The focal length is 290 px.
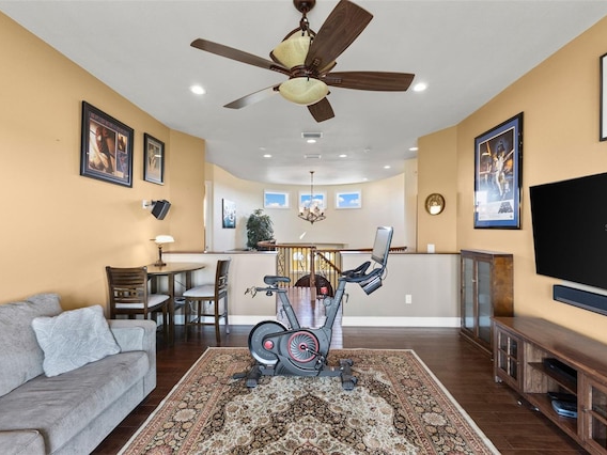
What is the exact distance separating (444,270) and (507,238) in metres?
1.16

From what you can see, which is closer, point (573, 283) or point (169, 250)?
point (573, 283)

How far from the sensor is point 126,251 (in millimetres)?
3487

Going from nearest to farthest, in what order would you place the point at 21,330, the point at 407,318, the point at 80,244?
1. the point at 21,330
2. the point at 80,244
3. the point at 407,318

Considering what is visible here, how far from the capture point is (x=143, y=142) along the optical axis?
3.78 meters

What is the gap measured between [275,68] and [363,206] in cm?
863

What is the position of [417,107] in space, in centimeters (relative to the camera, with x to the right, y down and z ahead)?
(140, -148, 357)

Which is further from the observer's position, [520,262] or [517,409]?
[520,262]

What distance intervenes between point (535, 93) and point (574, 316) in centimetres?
205

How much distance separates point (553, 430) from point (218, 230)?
24.1 feet

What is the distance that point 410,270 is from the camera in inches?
167

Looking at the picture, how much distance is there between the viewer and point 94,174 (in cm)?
292

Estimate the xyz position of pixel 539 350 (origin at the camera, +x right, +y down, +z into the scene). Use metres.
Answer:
(1.83, 0.96, 2.26)

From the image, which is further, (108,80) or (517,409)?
(108,80)

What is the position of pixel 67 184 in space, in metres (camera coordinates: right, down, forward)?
(-2.17, -0.40, 2.64)

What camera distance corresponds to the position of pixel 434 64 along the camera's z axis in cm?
266

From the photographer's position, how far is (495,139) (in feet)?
11.1

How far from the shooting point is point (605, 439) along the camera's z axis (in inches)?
66.0

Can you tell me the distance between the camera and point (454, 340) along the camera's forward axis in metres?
3.68

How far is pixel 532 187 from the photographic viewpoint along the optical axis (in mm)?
2545

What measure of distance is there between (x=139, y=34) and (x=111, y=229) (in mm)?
2015

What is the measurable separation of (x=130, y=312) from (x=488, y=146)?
453cm

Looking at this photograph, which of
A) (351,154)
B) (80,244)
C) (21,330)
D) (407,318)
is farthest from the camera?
(351,154)
